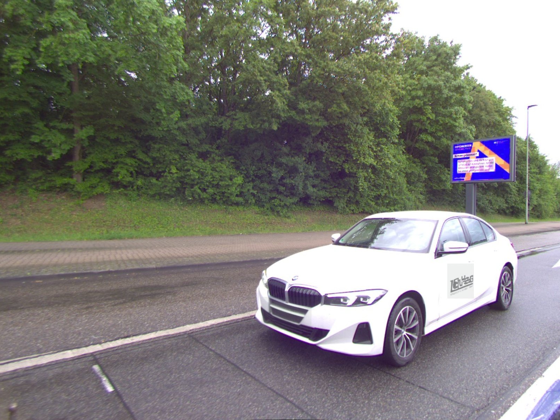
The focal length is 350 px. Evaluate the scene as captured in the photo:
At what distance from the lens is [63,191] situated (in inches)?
610

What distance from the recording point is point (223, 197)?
1845 centimetres

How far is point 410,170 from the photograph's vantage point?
2623 cm

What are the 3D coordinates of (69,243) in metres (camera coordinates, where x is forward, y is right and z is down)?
(11.26, -6.68, 1.04)

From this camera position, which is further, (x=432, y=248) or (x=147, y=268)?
(x=147, y=268)

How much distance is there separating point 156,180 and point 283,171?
6.70m

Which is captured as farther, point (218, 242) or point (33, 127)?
point (33, 127)

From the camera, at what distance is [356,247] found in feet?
14.0

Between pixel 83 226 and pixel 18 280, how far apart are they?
7482mm

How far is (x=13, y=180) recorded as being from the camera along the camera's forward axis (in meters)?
15.2

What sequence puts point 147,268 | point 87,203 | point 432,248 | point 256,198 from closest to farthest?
point 432,248 < point 147,268 < point 87,203 < point 256,198

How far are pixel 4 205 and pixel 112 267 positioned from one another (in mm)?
9340

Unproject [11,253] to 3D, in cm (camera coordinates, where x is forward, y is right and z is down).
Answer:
(952, -718, 112)

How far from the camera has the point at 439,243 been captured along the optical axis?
404 cm

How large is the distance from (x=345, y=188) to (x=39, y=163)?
16205mm

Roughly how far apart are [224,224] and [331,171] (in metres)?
7.56

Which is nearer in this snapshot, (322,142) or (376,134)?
(322,142)

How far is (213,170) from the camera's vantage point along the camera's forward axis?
17.7 metres

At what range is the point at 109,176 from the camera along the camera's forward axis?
16.5 m

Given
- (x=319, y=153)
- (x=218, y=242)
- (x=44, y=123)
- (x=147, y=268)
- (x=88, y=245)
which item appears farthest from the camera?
(x=319, y=153)

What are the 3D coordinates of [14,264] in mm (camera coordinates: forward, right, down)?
(8215, -6111, 1209)

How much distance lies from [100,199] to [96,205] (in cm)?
49

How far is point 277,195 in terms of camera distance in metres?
20.3
